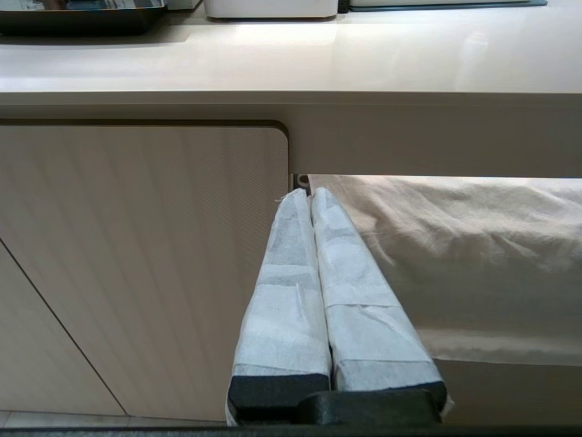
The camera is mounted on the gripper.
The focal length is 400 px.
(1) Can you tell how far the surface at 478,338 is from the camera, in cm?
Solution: 73.8 centimetres
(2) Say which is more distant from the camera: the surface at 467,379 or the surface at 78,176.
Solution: the surface at 467,379
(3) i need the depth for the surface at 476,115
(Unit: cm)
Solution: 40.7 centimetres
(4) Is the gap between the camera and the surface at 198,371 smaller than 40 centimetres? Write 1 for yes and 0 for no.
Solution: 0
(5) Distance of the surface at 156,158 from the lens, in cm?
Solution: 43.8 centimetres
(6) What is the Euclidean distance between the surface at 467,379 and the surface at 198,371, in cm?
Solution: 54.4 centimetres
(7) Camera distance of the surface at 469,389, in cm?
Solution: 83.8 centimetres
